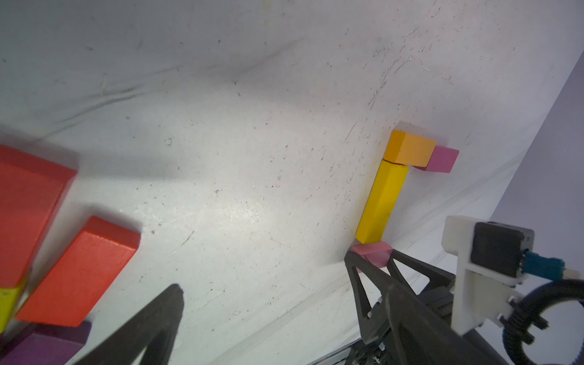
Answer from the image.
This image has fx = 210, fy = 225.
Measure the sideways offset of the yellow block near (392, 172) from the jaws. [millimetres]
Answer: Right 108 mm
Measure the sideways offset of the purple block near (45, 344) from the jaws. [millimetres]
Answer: Left 141 mm
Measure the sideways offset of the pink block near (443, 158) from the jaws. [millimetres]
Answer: Right 187 mm
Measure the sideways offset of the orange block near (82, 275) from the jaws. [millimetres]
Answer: Left 115 mm
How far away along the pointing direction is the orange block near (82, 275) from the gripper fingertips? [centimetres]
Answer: 1.7 cm
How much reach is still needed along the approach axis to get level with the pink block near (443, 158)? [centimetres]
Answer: 16.8 cm
